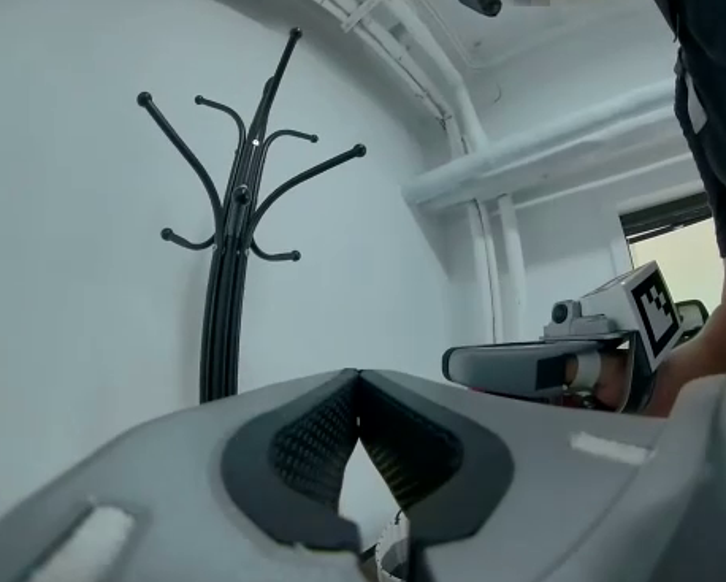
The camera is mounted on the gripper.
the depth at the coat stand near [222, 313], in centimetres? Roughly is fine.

30 cm

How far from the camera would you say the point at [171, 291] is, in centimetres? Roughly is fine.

54 cm

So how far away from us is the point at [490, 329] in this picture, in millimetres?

1287 mm

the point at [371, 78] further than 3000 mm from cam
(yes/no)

No

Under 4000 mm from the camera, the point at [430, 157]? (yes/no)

Yes

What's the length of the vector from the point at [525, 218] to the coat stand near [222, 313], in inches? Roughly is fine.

70 in

